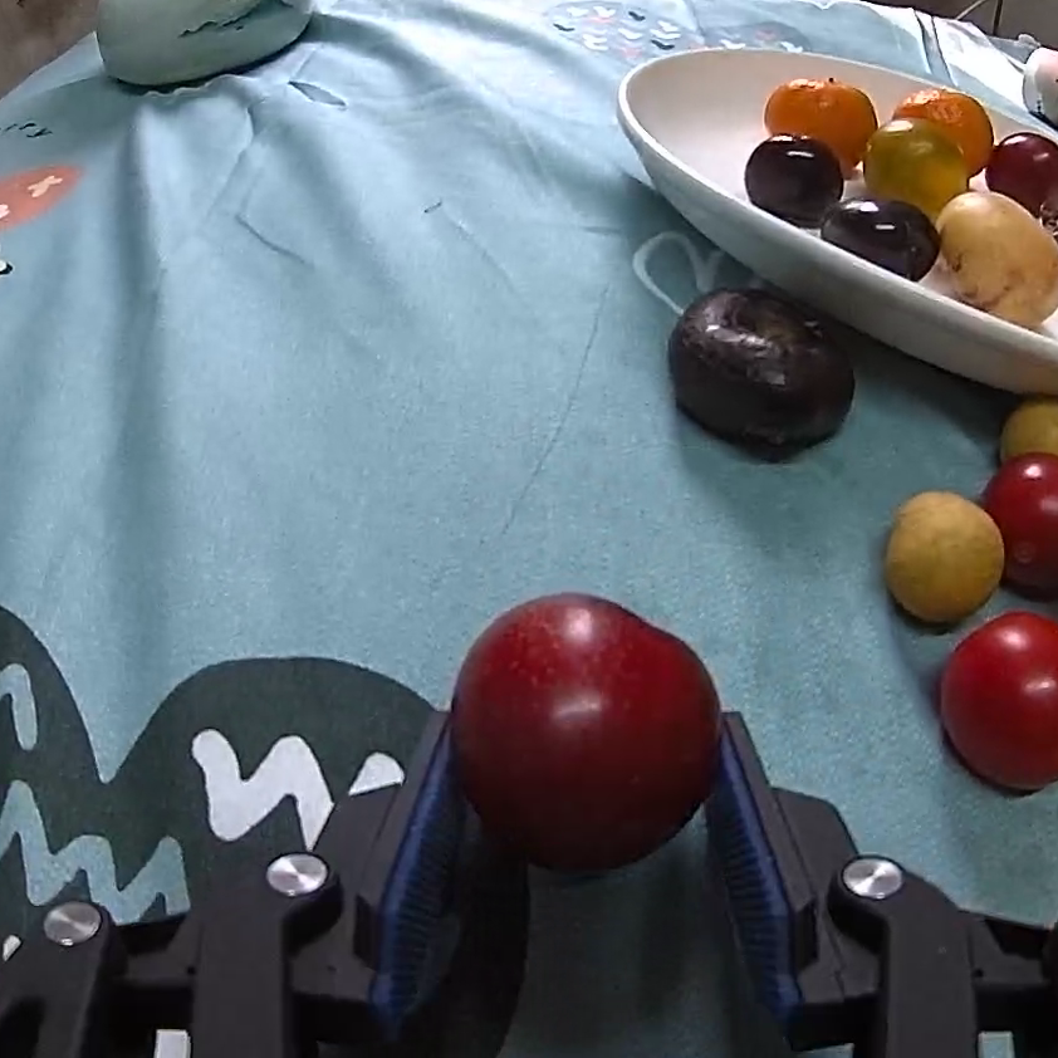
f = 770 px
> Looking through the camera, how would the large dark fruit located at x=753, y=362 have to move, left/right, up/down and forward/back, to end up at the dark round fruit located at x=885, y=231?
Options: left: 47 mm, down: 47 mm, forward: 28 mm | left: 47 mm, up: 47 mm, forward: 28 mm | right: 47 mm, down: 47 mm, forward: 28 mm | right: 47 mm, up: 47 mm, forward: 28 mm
right: 47 mm, up: 47 mm, forward: 28 mm
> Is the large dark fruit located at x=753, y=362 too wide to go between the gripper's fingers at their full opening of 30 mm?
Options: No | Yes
Yes
